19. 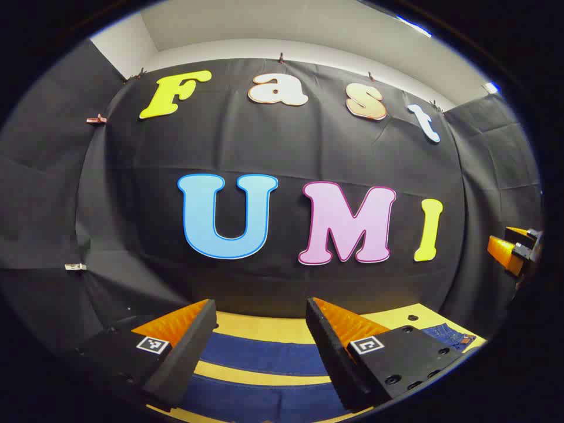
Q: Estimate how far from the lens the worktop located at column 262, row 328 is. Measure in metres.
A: 0.561 m.
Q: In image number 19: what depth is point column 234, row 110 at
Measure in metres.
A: 0.590 m.
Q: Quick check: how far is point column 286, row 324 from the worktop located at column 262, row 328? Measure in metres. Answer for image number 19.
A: 0.093 m.
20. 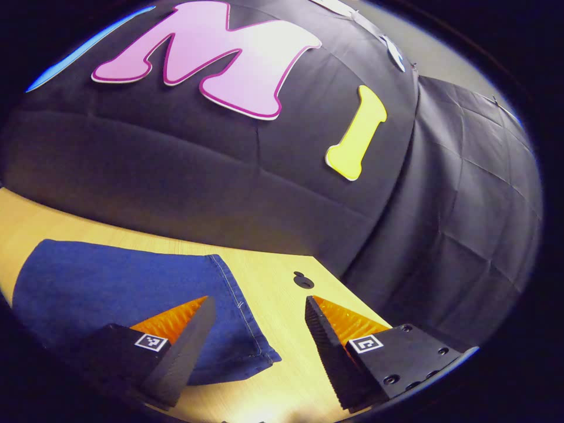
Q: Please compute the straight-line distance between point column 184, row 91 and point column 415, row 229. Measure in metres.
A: 0.840 m.
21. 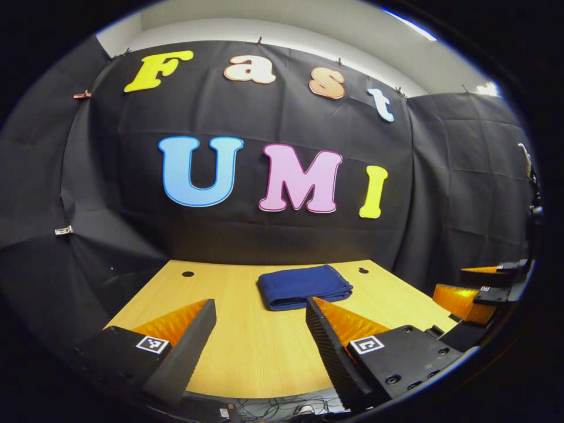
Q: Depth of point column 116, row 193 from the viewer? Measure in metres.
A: 0.587 m.
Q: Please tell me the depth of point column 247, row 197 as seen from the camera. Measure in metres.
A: 0.766 m.
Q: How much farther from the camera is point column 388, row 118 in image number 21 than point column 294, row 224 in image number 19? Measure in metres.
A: 0.285 m.
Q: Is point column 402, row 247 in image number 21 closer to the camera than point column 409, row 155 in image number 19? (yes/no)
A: No.
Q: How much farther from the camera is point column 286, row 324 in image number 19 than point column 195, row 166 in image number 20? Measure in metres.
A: 0.304 m.
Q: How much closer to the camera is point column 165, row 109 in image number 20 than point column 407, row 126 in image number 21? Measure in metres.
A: 0.730 m.
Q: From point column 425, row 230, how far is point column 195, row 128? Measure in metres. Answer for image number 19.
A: 1.027 m.
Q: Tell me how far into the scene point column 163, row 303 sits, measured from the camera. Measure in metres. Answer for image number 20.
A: 0.208 m.
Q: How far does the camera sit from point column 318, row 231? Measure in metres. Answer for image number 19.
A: 0.600 m.
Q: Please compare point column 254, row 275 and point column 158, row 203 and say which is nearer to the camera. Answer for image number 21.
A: Point column 158, row 203.
